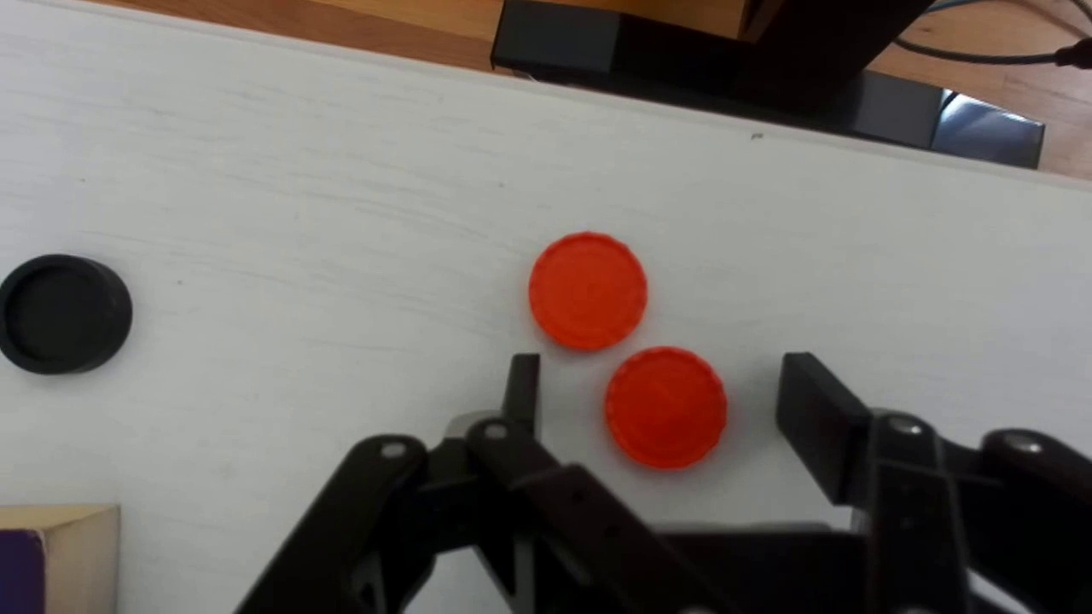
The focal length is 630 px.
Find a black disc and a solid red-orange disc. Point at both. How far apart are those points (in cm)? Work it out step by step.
Black disc: pixel (66, 305), depth ~ 16.2 cm
Solid red-orange disc: pixel (665, 389), depth ~ 16.3 cm
Offset in the image plane ~ 15.7 cm
Depth offset = 16.3 - 16.2 = 0.1 cm
Straight-line distance = sqrt(offset in the image plane**2 + depth offset**2) = sqrt(15.7**2 + 0.1**2) = 15.7 cm
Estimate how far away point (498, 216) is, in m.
0.171
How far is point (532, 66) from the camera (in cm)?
67.9
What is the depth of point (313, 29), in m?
0.847
